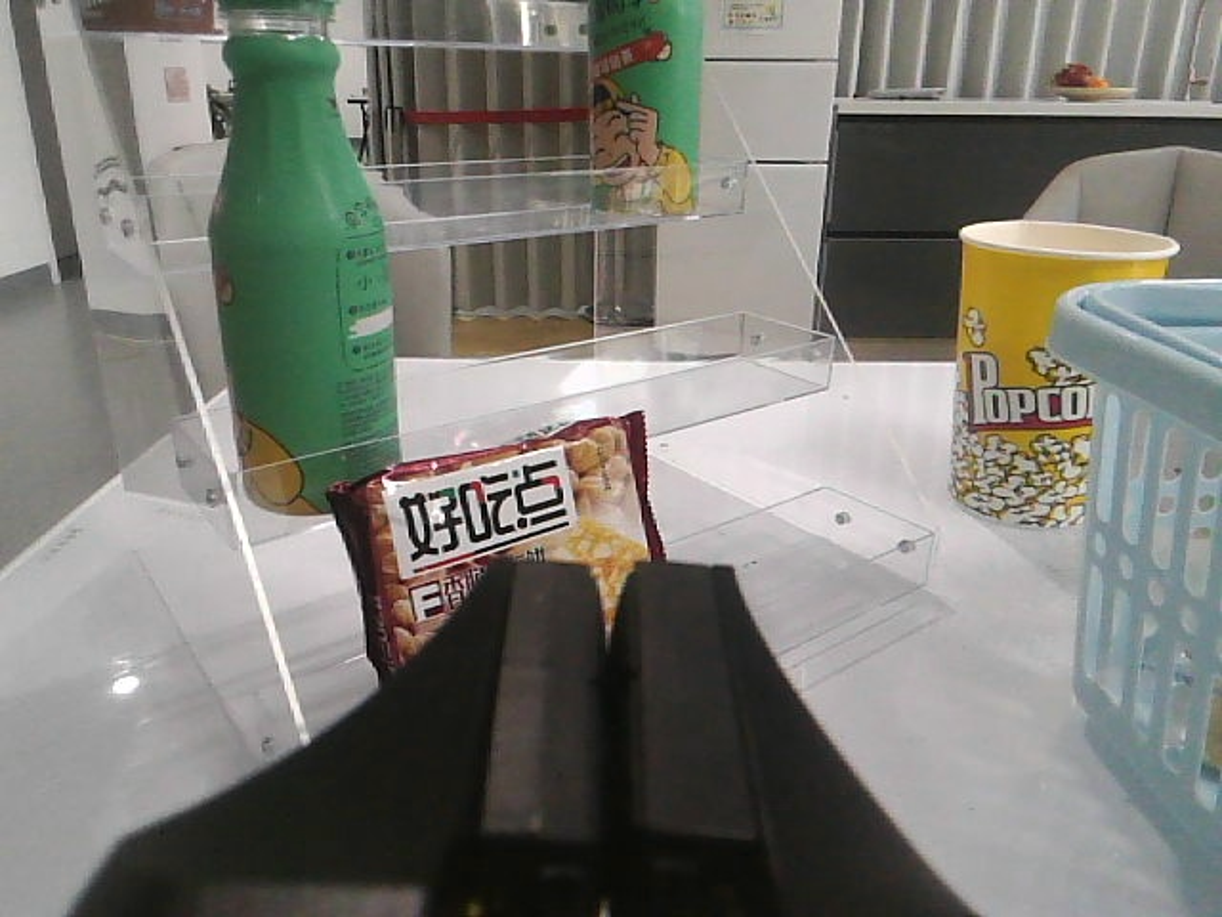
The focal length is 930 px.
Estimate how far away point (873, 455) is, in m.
0.714
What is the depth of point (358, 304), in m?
0.363
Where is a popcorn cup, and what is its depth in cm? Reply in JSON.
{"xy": [1020, 444], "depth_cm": 58.0}
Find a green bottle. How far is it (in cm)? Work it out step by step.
Location: (294, 228)
Endpoints: (212, 263), (385, 244)
Apparent size = sqrt((385 - 212)^2 + (263 - 244)^2) = 174 px
Real size: about 6.4 cm
Depth = focal length * real size / apparent size = 930 * 6.4 / 174 = 34.2 cm
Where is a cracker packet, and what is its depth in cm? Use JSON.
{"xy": [558, 495], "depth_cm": 38.9}
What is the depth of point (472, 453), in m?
0.374
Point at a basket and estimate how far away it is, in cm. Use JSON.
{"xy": [1142, 335], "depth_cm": 32.4}
